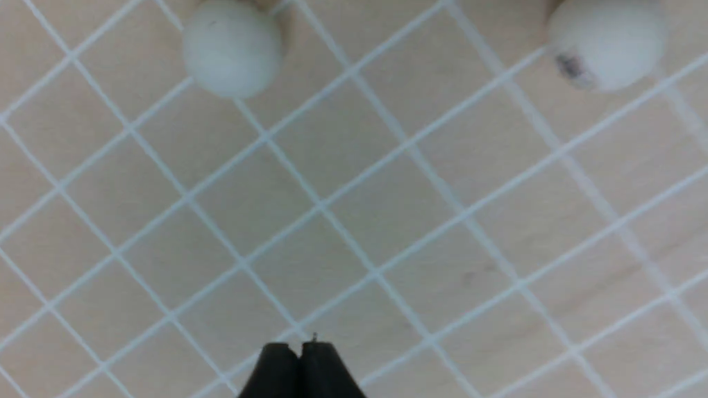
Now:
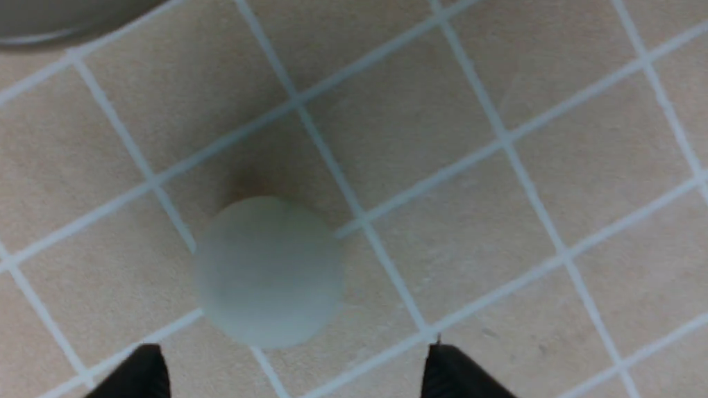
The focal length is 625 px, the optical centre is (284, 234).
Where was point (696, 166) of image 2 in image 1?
out of view
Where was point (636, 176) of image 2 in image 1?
out of view
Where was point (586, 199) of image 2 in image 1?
out of view
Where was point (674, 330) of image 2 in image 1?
out of view
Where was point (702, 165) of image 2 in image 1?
out of view
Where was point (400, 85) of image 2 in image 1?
out of view
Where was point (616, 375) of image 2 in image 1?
out of view
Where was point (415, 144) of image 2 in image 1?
out of view
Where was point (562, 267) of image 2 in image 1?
out of view
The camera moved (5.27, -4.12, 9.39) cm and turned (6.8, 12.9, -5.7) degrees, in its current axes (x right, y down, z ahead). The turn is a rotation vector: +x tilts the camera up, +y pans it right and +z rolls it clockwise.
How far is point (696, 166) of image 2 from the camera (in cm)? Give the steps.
Same point in image 1: out of view, so can't triangulate
Depth by eye ≈ 18.9 cm
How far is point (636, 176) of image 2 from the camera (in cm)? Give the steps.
Same point in image 1: out of view, so can't triangulate
Depth by eye ≈ 18.8 cm
